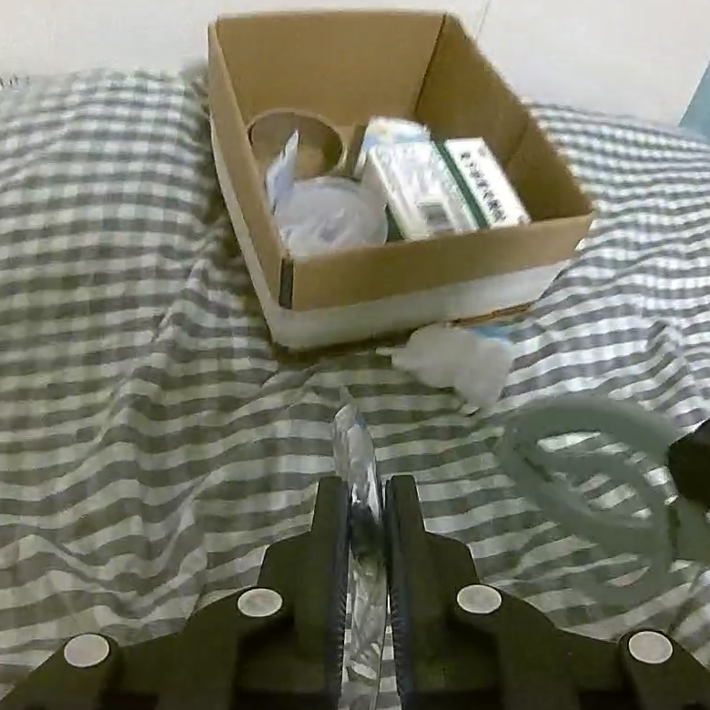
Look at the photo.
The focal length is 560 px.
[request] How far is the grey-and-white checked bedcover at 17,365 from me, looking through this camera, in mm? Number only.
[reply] 272
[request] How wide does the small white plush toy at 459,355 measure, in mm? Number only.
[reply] 39
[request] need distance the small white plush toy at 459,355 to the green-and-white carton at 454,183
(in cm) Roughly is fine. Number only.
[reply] 10
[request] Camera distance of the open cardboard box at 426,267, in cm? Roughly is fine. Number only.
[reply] 28
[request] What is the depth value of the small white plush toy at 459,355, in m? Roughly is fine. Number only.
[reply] 0.31
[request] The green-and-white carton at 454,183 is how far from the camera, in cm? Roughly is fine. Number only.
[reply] 30
